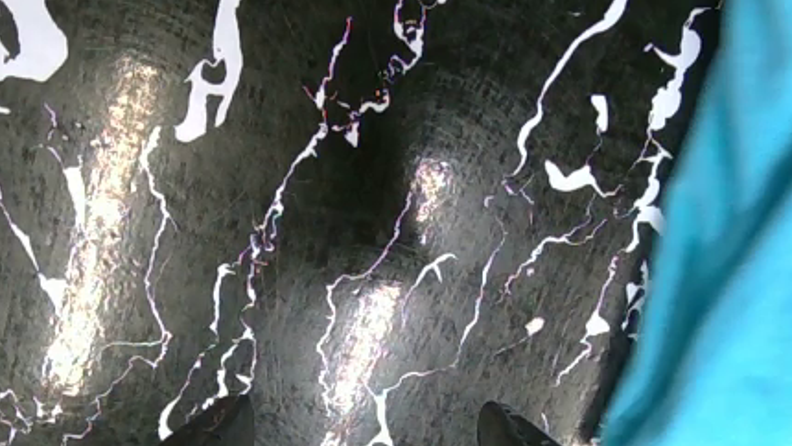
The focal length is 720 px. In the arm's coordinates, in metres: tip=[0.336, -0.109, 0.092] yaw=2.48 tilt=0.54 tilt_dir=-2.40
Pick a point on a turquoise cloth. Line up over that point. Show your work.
Turquoise cloth: pixel (791, 384)
Going straight down, the gripper lands at: (343, 306)
Offset right in the image ~ 0.137 m
Offset up in the image ~ -0.020 m
Image right, in the arm's axes = (cos(yaw), sin(yaw)) = (cos(2.48), sin(2.48)) = (-0.789, 0.614)
Image up, in the arm's axes = (-sin(yaw), cos(yaw)) = (-0.614, -0.789)
Move = offset right * image right + offset up * image up = 0.137 * (-0.789, 0.614) + (-0.020) * (-0.614, -0.789) = (-0.096, 0.100) m
Target = tip + move = (0.336, -0.109) + (-0.096, 0.100) = (0.240, -0.009) m
Distance to move = sqrt((-0.096)**2 + 0.100**2) = 0.139 m
Lined up before moving (within 0.02 m)? 0.139 >= 0.02, so no
